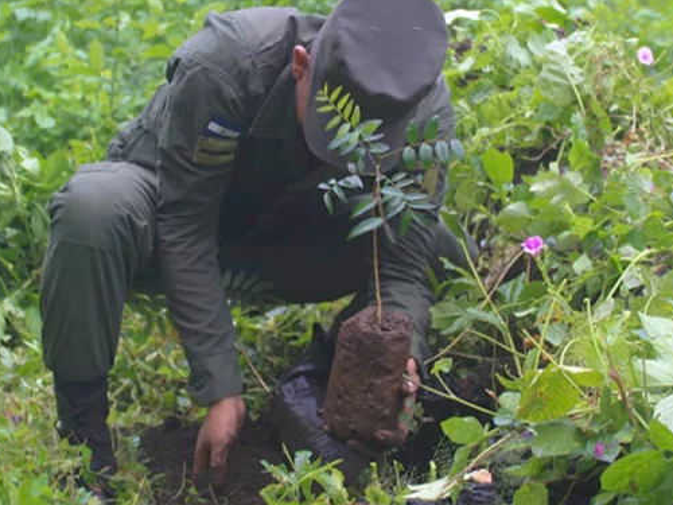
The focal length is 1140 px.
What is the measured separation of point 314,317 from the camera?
3306mm

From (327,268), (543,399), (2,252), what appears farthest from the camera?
(2,252)

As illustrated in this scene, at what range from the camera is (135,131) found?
9.60 feet

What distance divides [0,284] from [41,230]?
21 cm

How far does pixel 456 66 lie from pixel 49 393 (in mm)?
1682

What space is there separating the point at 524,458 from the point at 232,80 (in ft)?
3.54

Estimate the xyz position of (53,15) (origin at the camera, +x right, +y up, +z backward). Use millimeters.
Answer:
(-1155, 965, -4651)

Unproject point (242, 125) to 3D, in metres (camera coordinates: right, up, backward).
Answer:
(-0.22, 0.29, -2.65)

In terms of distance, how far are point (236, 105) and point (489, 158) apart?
679 mm

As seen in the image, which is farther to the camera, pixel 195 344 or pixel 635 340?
pixel 195 344

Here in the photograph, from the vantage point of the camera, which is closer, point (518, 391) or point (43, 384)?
point (518, 391)

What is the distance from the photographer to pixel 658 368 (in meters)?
1.80

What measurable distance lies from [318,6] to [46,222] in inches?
71.0

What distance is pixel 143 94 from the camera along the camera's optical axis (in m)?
4.36

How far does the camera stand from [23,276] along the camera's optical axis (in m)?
3.58

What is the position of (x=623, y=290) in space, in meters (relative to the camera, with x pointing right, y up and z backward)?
(0.60, -0.08, -2.37)

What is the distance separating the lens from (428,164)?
2307 millimetres

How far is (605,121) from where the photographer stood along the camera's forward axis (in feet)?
10.3

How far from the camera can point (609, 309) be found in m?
2.26

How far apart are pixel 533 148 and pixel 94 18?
7.41 feet

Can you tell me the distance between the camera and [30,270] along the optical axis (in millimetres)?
3644

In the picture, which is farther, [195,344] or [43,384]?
[43,384]

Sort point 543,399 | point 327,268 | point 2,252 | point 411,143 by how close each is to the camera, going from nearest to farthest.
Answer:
1. point 543,399
2. point 411,143
3. point 327,268
4. point 2,252
